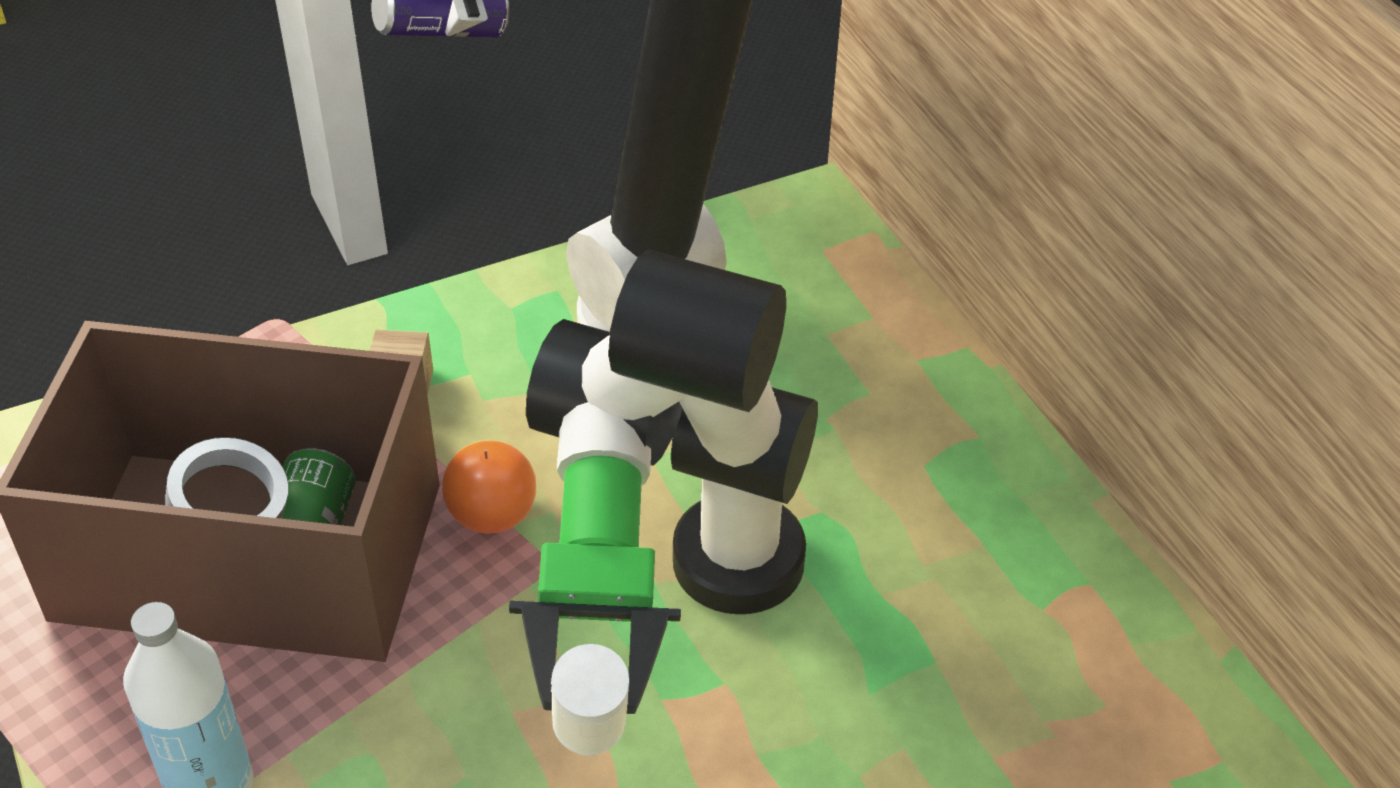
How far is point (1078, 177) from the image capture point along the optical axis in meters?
1.526

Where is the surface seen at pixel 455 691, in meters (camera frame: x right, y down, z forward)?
(-0.205, 0.250, 1.480)

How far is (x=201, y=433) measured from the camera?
1.614 metres

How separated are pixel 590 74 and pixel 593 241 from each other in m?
2.006

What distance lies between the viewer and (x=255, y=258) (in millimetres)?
3195

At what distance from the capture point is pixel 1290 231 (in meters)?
1.290

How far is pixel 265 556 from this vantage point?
4.632 feet

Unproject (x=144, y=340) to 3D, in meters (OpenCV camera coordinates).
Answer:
(-0.483, -0.047, 1.533)

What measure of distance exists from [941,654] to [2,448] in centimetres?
89.3

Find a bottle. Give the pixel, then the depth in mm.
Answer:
(589, 699), 1162 mm

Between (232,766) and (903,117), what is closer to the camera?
(232,766)

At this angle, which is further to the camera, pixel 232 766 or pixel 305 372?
pixel 305 372

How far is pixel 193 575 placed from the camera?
144.4cm

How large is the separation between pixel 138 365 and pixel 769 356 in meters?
0.639

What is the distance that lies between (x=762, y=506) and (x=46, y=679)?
61.9 cm

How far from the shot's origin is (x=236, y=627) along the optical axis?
4.889 ft

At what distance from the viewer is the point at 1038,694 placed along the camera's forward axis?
4.880 feet

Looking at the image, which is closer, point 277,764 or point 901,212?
point 277,764
